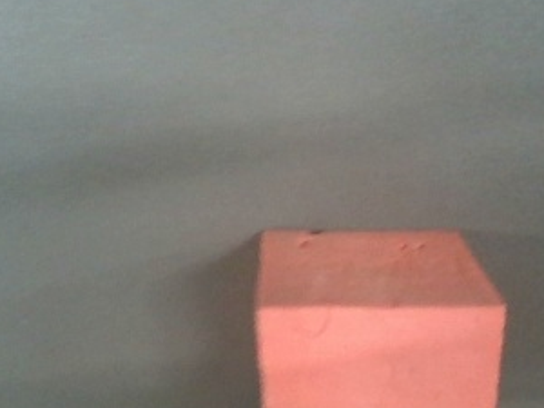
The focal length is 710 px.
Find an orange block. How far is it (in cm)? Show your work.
Pixel: (381, 325)
Edge pixels: (260, 365), (499, 365)
Apparent size = 499 − 260 = 239 px
True size ≈ 5.9 cm
Depth = focal length × true size ÷ apparent size = 710 × 5.9 ÷ 239 = 17.5 cm
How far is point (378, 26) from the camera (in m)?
0.196
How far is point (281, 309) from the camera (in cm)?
16.8
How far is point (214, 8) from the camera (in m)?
0.192
